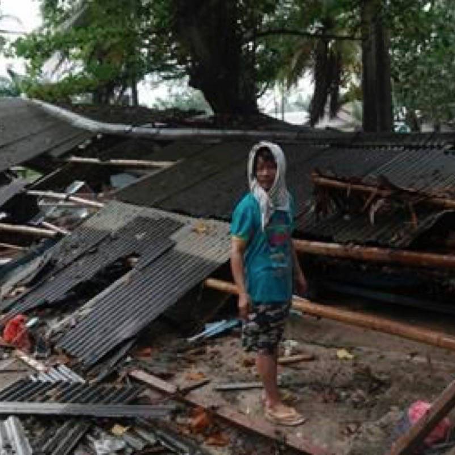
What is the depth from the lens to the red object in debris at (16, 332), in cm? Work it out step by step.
Edges: (19, 313), (19, 349)
Physical size across the line of sight ≈ 30.9 cm
Apparent size = 349 - 313 = 36 px
Focal length ≈ 670 px
Distance from the camera = focal length · physical size / apparent size = 670 · 30.9 / 36 = 575.1 cm
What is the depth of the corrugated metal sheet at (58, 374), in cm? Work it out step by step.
Edges: (29, 378), (84, 379)
Physical size across the line of sight ≈ 39.7 cm
Apparent size = √((84 - 29)² + (379 - 378)²) = 55 px
Distance from the camera = focal length · physical size / apparent size = 670 · 39.7 / 55 = 483.6 cm
